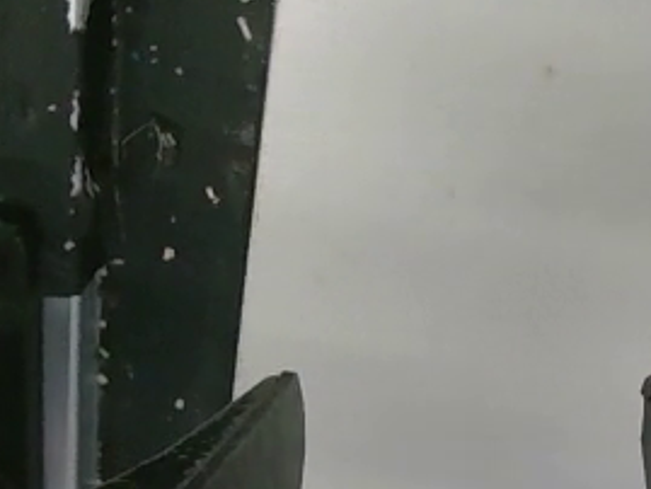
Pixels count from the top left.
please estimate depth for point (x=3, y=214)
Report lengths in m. 0.267 meters, roughly.
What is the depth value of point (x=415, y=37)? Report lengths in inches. I'd say 9.3 inches.
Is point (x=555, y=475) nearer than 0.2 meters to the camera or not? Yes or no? no
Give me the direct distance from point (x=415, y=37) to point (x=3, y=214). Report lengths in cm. I'd say 11.9 centimeters.
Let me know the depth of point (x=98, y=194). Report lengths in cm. The camera is 27.4 centimeters from point (x=98, y=194).
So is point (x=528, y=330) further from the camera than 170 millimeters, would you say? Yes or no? yes
